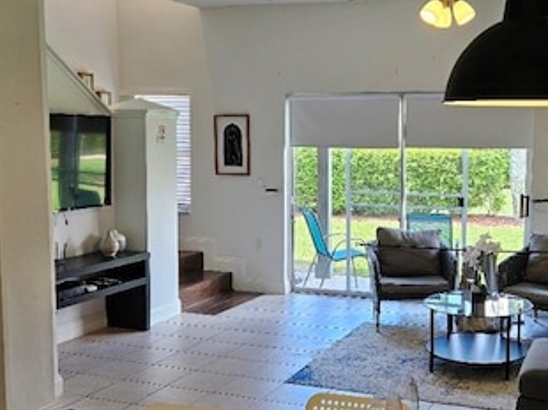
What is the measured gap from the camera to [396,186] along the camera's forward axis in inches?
282

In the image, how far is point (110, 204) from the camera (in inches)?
253

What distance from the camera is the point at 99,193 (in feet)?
20.4

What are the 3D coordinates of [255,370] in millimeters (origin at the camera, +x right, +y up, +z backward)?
(-120, -1173, -5278)

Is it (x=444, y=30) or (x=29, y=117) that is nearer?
(x=29, y=117)

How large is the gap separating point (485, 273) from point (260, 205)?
9.13 feet

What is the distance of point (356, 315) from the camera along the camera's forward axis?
22.0ft

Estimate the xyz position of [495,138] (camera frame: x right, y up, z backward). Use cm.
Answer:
(206, 62, -659)

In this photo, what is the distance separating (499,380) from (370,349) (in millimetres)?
1104

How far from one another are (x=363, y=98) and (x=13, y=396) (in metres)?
4.34

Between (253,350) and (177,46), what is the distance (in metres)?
3.57

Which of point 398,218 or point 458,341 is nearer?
point 458,341

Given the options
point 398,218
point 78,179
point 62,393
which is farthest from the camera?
point 398,218

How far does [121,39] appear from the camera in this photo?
8.03 metres

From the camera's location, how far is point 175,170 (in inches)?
264

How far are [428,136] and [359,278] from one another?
1731 mm

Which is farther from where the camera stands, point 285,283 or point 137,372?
point 285,283

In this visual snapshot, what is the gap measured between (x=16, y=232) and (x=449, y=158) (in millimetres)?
4188

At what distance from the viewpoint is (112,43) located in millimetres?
7966

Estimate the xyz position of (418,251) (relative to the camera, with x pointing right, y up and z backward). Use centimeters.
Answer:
(129, -42, -643)

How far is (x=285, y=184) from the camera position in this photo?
758 cm

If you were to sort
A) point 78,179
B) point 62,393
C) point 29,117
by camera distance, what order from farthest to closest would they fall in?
point 78,179
point 62,393
point 29,117

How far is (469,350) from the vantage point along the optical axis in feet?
16.9
